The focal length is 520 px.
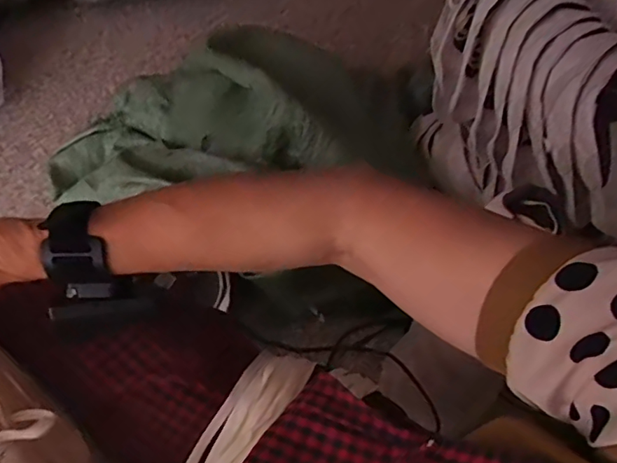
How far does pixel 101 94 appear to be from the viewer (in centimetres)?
112.4

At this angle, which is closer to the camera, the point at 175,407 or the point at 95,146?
the point at 175,407

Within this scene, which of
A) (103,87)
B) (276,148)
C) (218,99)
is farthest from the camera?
(103,87)

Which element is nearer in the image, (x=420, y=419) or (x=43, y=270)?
(x=43, y=270)

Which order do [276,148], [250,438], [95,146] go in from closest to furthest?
[250,438] → [276,148] → [95,146]

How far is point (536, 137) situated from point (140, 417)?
1.984 ft

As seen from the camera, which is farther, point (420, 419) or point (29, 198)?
point (29, 198)

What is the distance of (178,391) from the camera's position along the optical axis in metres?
0.391

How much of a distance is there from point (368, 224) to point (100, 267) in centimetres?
16.3

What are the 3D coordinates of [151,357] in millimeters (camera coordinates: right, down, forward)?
(-121, 98, 397)

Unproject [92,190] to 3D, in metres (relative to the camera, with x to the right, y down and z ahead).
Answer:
(-0.321, -0.060, 0.784)

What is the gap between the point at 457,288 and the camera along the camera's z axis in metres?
0.273

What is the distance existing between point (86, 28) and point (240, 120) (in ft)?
2.154

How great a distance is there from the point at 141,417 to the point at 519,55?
59.9 cm

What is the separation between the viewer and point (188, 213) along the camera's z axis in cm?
30.9

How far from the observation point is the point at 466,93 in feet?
2.572

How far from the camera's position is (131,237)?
0.314 metres

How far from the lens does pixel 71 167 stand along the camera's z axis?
94.8 cm

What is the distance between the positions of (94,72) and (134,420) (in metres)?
0.991

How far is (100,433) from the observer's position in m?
0.411

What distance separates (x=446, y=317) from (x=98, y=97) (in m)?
1.038

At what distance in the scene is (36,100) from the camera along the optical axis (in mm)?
1126

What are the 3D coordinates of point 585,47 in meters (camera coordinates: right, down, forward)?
(0.369, -0.243, 0.699)
